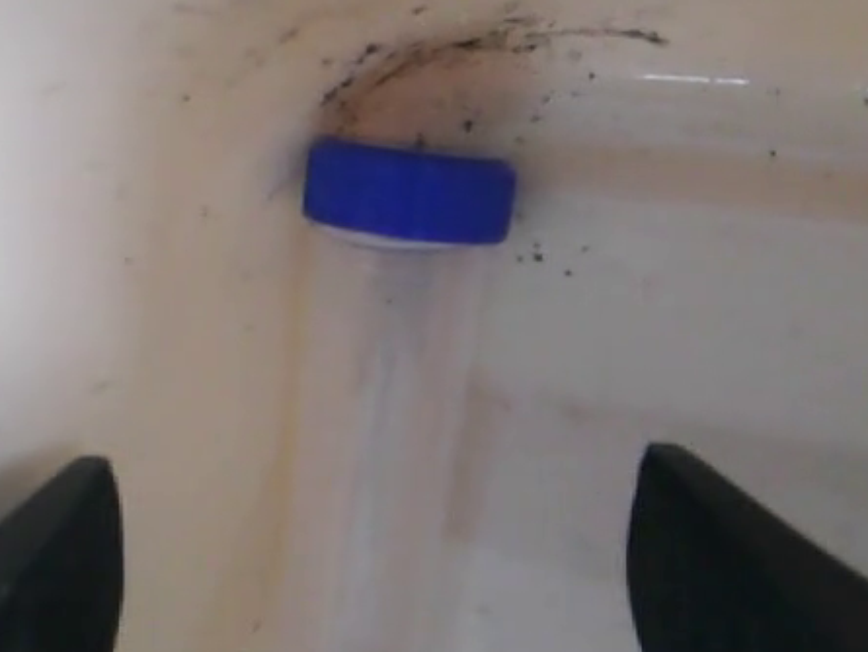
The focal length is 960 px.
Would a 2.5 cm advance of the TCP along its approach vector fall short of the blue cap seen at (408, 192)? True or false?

true

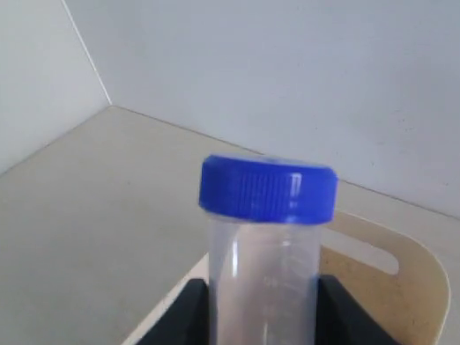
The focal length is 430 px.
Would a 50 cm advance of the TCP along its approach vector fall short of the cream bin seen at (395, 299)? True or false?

false

